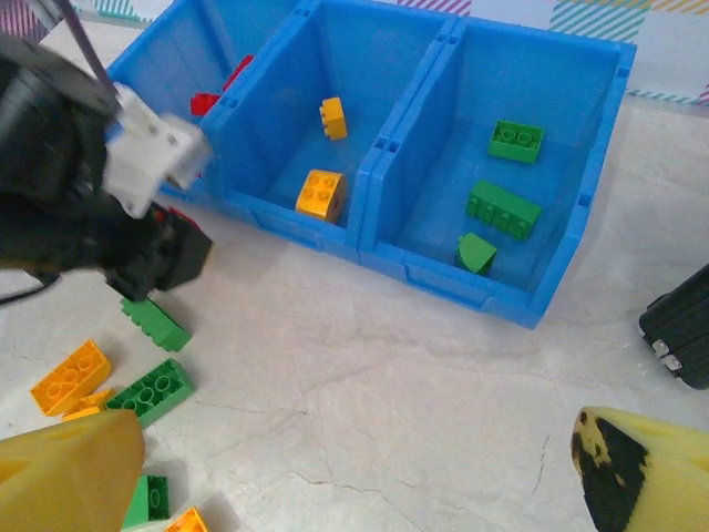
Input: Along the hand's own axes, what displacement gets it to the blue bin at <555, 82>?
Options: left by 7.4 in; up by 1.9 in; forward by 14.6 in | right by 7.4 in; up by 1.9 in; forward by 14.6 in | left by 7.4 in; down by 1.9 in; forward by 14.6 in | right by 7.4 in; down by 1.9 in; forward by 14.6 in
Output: right by 7.4 in; up by 1.9 in; forward by 14.6 in
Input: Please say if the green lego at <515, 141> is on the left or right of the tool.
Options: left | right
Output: right
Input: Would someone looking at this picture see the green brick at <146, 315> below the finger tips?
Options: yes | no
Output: no
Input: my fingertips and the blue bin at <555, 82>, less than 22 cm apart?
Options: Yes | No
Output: No
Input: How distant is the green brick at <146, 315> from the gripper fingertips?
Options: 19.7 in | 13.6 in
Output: 13.6 in
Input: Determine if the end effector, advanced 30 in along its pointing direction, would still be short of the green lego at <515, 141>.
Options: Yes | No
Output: No
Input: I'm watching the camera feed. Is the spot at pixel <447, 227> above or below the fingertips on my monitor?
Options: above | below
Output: above
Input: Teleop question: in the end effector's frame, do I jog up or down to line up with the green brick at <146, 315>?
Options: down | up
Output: down
